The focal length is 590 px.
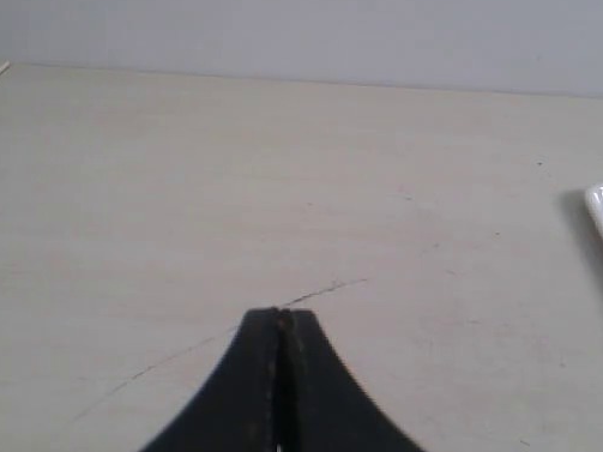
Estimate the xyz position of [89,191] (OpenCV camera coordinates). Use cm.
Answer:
(-17.7, -2.9, 48.5)

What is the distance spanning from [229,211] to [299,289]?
0.104 metres

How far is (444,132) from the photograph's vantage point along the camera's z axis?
0.600 meters

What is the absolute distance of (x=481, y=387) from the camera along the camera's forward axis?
0.346 meters

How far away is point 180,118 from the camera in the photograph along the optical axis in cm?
60.1

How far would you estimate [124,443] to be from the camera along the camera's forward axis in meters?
0.306

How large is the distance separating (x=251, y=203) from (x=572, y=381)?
0.848 feet

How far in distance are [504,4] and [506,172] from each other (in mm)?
206

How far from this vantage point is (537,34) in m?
0.644

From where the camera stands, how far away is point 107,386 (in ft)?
1.091

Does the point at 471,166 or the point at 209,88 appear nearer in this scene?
the point at 471,166

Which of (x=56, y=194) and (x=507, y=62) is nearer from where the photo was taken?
(x=56, y=194)

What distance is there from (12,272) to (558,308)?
36.7cm

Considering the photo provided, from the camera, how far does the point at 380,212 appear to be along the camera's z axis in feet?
1.576

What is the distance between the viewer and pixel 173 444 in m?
0.072

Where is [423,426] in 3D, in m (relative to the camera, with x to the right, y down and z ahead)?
(0.064, 0.106, 0.324)

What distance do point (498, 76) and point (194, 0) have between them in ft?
1.153

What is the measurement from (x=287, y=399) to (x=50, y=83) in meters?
0.655

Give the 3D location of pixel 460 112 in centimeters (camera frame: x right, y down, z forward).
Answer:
(17.2, -12.3, 64.1)

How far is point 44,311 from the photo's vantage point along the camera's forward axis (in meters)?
0.375

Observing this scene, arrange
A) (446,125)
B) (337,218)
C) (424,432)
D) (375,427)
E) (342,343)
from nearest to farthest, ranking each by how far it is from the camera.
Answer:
(375,427) → (424,432) → (342,343) → (337,218) → (446,125)

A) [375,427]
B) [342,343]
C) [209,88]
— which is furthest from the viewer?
[209,88]

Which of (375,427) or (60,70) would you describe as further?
(60,70)
